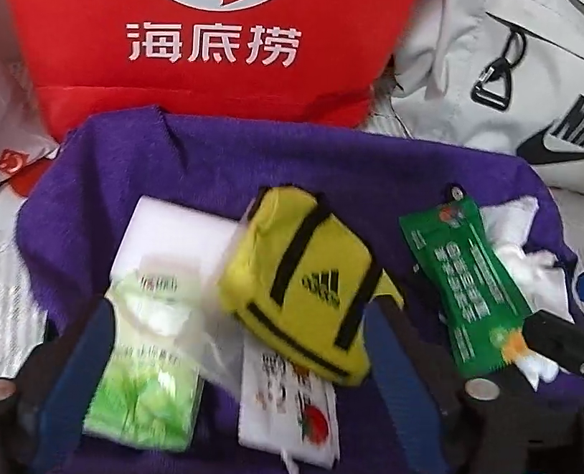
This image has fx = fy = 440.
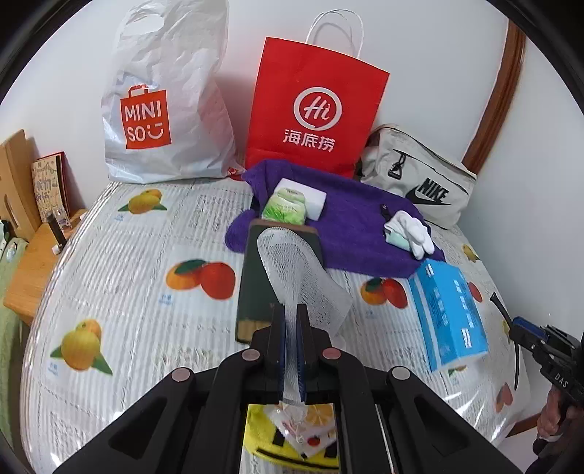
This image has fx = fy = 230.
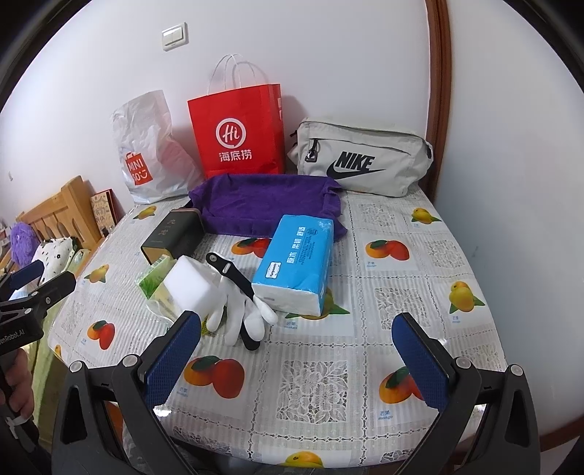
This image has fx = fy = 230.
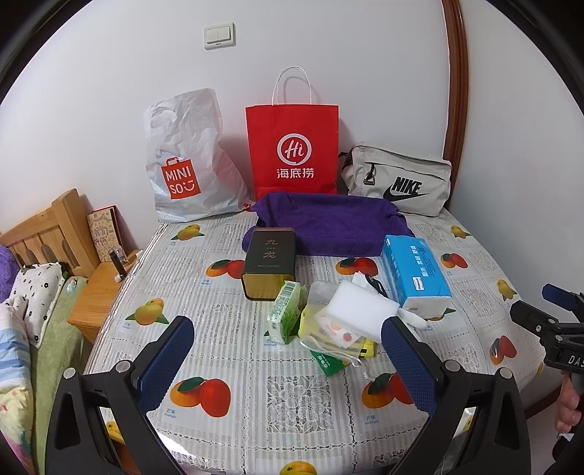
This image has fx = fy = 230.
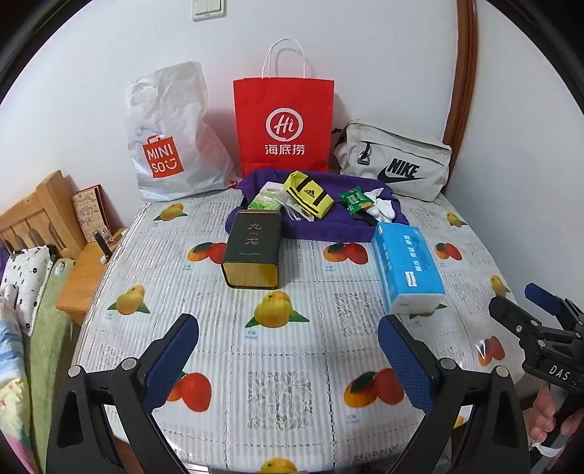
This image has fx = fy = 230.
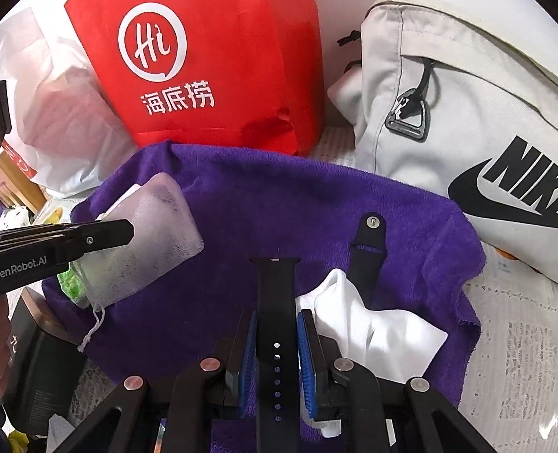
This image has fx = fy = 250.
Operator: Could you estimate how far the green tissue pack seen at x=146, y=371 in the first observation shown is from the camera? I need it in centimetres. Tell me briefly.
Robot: Depth: 19.1 cm.
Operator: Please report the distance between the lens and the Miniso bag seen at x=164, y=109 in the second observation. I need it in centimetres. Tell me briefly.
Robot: Approximately 22.7 cm.
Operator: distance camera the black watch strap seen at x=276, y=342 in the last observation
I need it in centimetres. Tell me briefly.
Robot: Maybe 11.1 cm.
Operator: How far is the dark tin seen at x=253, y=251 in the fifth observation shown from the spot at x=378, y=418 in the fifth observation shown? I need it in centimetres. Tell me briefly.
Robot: About 28.1 cm.
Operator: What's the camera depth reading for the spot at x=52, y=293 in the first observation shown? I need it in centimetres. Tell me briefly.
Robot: About 18.9 cm from the camera.
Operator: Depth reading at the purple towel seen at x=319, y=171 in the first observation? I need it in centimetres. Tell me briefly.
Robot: Looks like 29.9 cm.
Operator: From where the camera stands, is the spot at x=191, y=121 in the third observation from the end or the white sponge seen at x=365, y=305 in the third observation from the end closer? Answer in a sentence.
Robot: It looks like the white sponge seen at x=365, y=305 in the third observation from the end is nearer.
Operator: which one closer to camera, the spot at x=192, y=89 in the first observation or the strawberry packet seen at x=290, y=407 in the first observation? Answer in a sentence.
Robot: Pretty sure it's the strawberry packet seen at x=290, y=407 in the first observation.
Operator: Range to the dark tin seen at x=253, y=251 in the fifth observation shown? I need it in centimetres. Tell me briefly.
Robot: Somewhere near 31.0 cm.
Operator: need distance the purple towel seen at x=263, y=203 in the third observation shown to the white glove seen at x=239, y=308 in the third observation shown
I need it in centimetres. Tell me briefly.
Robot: approx 30.0 cm
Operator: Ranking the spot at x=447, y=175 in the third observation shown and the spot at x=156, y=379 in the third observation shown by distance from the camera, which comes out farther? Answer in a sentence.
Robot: The spot at x=447, y=175 in the third observation shown is further away.
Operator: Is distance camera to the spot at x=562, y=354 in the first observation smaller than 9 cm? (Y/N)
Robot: N
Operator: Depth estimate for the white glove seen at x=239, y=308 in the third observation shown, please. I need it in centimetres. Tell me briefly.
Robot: The depth is 29.0 cm.
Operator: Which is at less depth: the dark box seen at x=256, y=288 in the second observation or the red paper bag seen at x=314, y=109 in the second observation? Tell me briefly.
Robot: I'd say the dark box.
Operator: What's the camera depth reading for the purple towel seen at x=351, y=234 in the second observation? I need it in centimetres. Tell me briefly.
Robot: Looks like 36.1 cm.
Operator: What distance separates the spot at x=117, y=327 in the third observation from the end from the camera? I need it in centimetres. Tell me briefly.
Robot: About 29.3 cm.
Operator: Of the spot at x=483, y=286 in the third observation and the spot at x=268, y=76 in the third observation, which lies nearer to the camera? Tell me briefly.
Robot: That's the spot at x=483, y=286 in the third observation.
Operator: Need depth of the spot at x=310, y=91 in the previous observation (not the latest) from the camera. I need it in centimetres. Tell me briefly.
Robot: I'd estimate 40.2 cm.
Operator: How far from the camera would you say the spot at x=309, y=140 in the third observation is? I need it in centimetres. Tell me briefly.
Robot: Looks like 53.8 cm.
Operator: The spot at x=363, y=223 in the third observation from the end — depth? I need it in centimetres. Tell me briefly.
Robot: Depth: 52.9 cm.
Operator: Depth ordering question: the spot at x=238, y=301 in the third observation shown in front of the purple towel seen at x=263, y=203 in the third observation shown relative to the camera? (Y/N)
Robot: Y
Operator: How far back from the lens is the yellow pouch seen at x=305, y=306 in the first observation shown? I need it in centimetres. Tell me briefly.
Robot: Approximately 21.9 cm.
